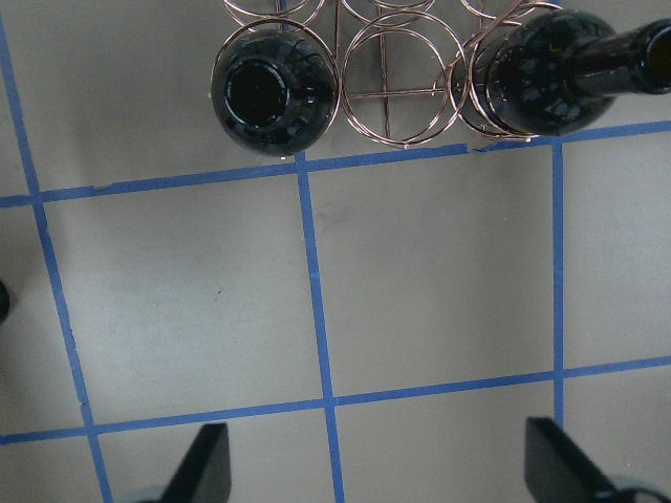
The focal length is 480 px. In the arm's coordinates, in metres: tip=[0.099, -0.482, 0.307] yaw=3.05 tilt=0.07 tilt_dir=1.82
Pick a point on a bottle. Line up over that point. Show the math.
Bottle: at (274, 78)
Spot straight below the gripper: (343, 261)
Error right in the image: about -0.033 m
Error up in the image: about 0.120 m
Image right, in the arm's axes = (cos(yaw), sin(yaw)) = (cos(3.05), sin(3.05)) = (-0.996, 0.091)
Image up, in the arm's axes = (-sin(yaw), cos(yaw)) = (-0.091, -0.996)
Move = error right * image right + error up * image up = -0.033 * (-0.996, 0.091) + 0.120 * (-0.091, -0.996) = (0.022, -0.123) m
New position = tip + move = (0.099, -0.482) + (0.022, -0.123) = (0.121, -0.605) m
Distance to move = sqrt(0.022^2 + (-0.123)^2) = 0.125 m
Lined up to begin with (within 0.02 m)? 0.125 >= 0.02, so no
